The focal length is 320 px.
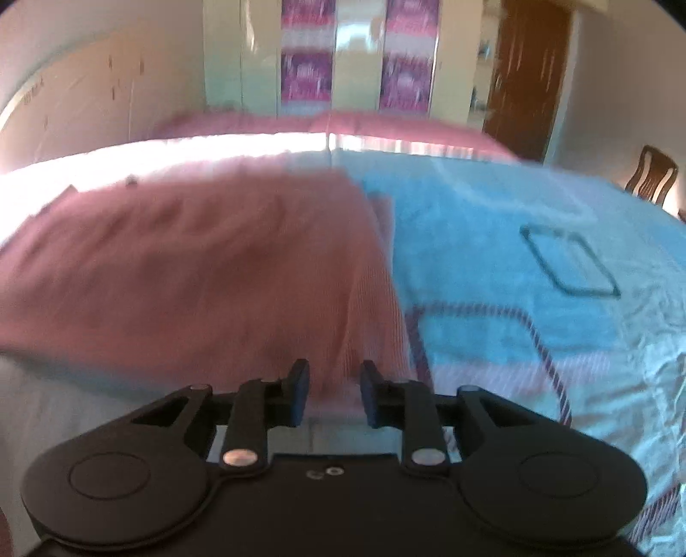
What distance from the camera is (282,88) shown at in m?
2.02

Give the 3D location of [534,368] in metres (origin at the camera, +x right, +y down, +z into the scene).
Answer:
(0.126, 0.045, 0.179)

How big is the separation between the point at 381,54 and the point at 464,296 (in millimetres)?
2496

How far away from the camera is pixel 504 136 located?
267.7cm

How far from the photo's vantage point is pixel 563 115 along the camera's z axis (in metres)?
2.44

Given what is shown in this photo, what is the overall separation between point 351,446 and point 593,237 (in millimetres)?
388

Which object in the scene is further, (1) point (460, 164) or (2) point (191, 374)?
(1) point (460, 164)

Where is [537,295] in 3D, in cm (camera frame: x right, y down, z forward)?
(16.0, -0.3, 22.9)

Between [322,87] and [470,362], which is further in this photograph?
[322,87]

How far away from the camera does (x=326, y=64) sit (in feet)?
6.30

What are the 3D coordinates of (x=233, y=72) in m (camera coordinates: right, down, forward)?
(-0.833, -1.732, 1.882)

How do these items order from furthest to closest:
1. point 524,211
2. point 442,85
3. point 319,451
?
point 442,85 → point 524,211 → point 319,451

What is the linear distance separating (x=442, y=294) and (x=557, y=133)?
379.8 cm

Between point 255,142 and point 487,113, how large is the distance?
3.03 metres

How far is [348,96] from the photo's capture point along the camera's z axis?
83.22 inches

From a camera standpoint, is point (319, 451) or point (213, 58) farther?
point (213, 58)

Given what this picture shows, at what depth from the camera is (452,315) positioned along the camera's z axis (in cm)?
21.0

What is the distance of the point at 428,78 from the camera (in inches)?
79.71

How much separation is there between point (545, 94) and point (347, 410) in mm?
3751

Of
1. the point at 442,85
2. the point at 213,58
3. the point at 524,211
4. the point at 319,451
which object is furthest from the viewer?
the point at 442,85

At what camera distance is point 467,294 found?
225mm

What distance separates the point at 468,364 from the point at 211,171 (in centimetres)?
37.9

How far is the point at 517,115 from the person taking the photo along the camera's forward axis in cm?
252.3
